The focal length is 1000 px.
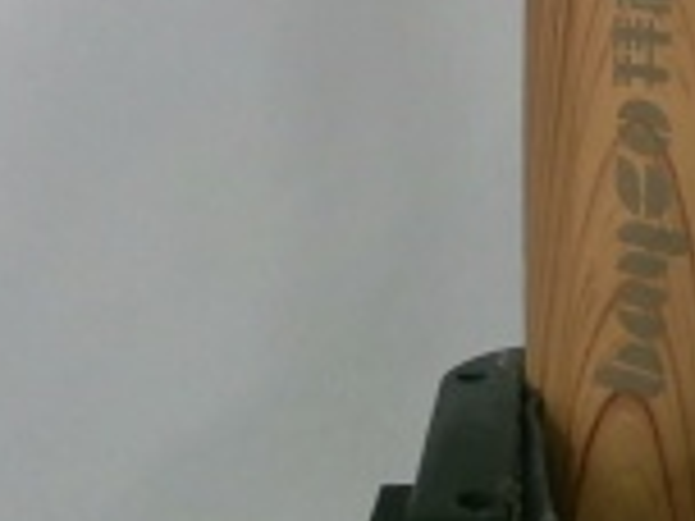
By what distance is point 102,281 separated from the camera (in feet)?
0.513

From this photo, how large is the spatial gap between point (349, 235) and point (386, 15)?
32 millimetres

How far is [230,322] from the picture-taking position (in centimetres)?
15.0

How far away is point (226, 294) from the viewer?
0.150 metres

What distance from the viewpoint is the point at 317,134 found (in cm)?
15.0

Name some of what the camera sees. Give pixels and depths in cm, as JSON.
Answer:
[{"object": "wooden handle", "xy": [651, 249], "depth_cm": 8.6}]

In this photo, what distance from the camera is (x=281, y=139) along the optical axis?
0.497 ft

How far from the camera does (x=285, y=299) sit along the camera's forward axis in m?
0.148

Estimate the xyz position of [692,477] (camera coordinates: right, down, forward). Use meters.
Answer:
(0.031, 0.020, 0.086)

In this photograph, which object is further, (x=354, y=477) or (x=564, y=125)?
(x=354, y=477)

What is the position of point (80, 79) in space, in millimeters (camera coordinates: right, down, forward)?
(-38, -26, 162)

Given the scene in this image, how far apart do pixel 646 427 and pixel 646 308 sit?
0.036ft

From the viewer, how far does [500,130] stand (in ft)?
0.465

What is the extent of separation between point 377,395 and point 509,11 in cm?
5.8

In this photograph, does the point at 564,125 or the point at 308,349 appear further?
the point at 308,349

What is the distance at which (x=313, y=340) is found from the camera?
14.6 cm
